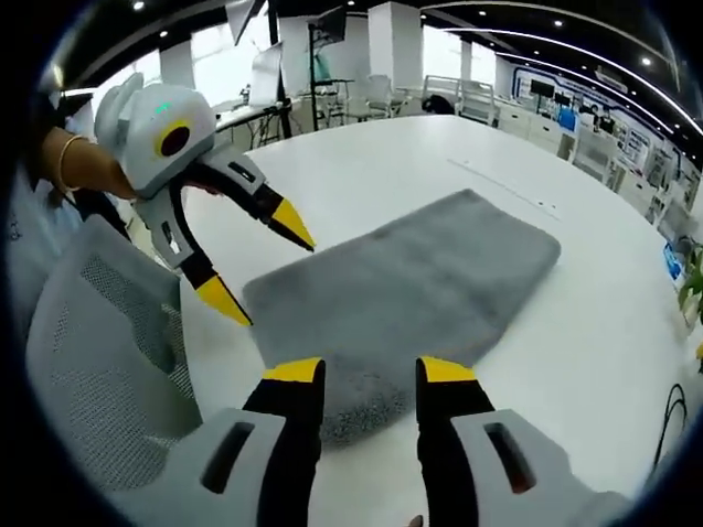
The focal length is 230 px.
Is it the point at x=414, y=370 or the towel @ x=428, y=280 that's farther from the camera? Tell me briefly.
Probably the towel @ x=428, y=280.
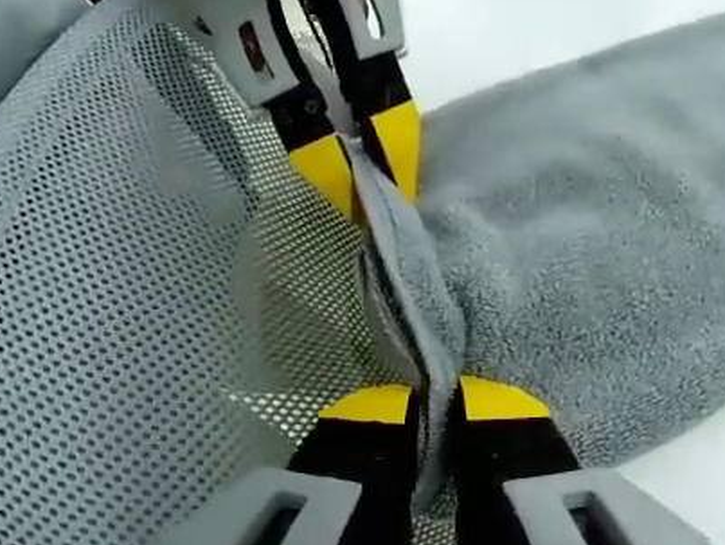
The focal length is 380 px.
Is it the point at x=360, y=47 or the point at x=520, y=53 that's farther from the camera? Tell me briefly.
Probably the point at x=520, y=53.
